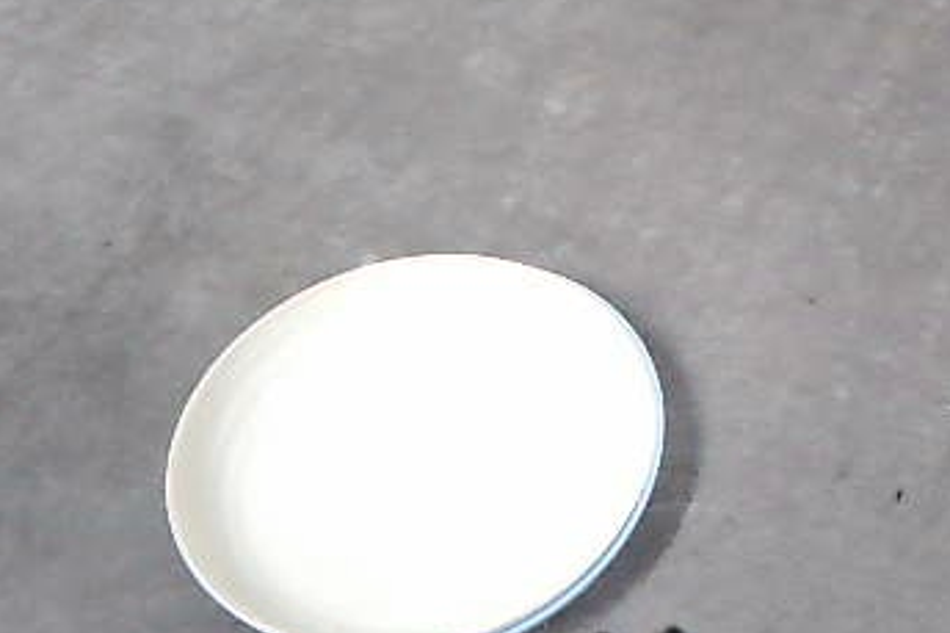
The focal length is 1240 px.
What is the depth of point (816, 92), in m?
0.65
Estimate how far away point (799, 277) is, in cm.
57.4
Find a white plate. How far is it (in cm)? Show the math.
Location: (418, 460)
Edges: (169, 460), (658, 460)
Size in pixels = 658 - 169 = 489 px
Real size ~ 21.5 cm
Distance from the camera = focal length * real size / size in pixels = 1240 * 21.5 / 489 = 54.5 cm
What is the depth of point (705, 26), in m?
0.69
